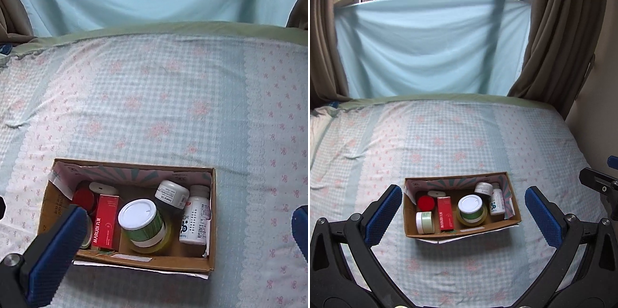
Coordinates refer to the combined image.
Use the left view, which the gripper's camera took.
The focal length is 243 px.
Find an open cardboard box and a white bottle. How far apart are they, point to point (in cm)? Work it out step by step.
Open cardboard box: pixel (148, 263), depth: about 33.3 cm
White bottle: pixel (196, 220), depth: about 39.8 cm
Difference across the image: about 9.2 cm
Depth difference = 39.8 - 33.3 = 6.5 cm
Distance = sqrt(difference across the image^2 + depth difference^2) = sqrt(9.2^2 + 6.5^2) = 11.3 cm
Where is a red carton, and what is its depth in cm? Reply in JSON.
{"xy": [105, 221], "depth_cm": 41.7}
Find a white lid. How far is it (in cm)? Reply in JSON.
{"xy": [172, 194], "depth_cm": 39.3}
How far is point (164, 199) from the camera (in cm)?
39.2
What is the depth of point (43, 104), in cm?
63.5
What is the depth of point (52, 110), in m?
0.619
